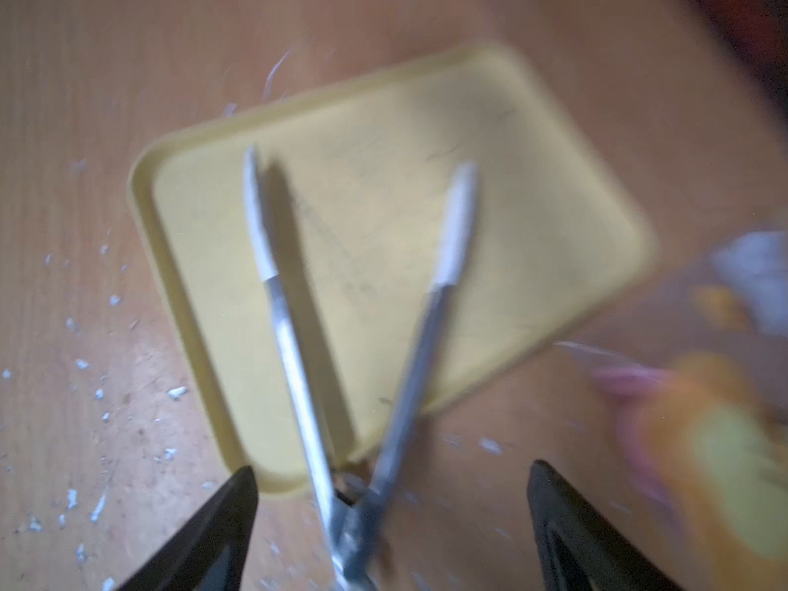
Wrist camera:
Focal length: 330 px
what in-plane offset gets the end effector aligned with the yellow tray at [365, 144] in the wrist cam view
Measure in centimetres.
Left by 1.8 cm / up by 6.9 cm.
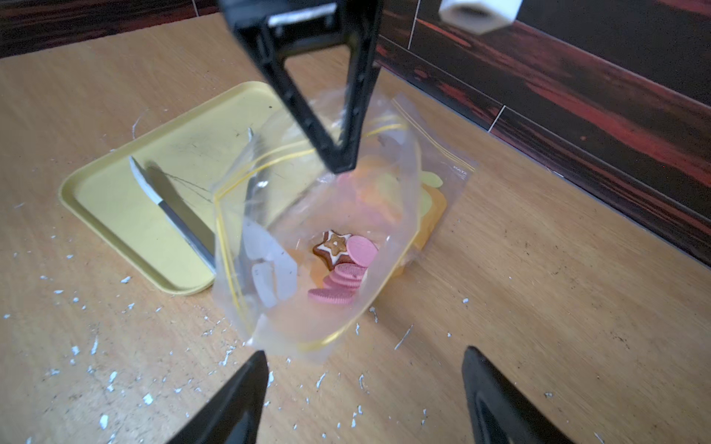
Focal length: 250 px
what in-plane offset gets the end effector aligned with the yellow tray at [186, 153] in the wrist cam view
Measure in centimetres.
Left by 24.4 cm / up by 1.1 cm.
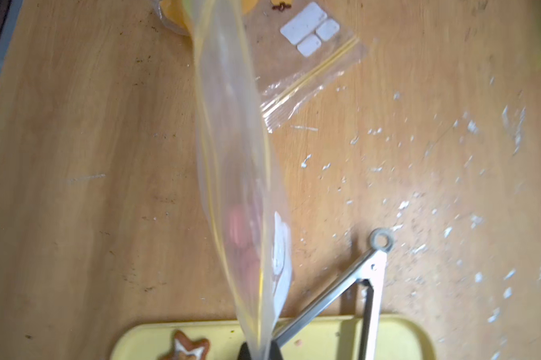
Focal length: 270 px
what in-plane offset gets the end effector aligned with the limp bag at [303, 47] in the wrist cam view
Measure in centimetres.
Right by 5.8 cm / up by 10.0 cm.
